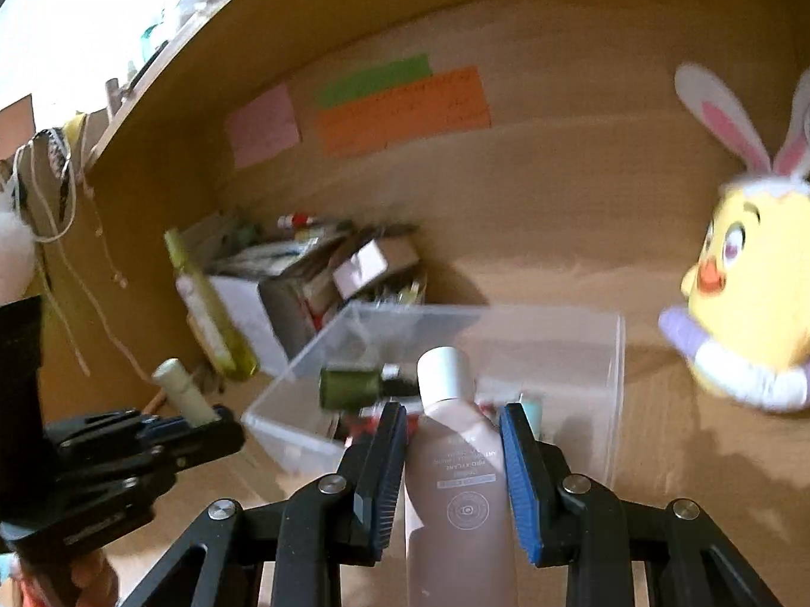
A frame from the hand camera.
Width of the white cap at <444, 374> please. Approximately 0.019 meters.
Range to the white cap at <444, 374>? Approximately 0.126 meters.
From the camera, how far is the yellow chick plush? Approximately 0.177 meters.
